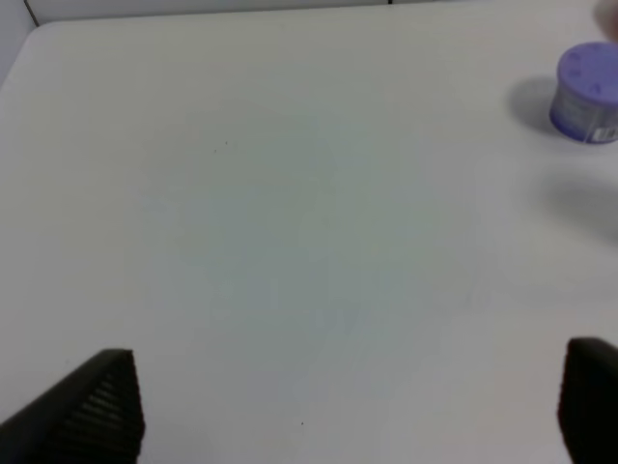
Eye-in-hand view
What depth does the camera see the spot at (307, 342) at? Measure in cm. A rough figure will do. 40
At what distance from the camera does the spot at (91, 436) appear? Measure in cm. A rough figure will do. 10
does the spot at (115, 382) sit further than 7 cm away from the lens yes
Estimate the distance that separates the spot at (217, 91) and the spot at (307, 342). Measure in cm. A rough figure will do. 30
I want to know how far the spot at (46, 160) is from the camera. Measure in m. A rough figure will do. 0.53
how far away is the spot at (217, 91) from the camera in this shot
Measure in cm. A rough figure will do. 59
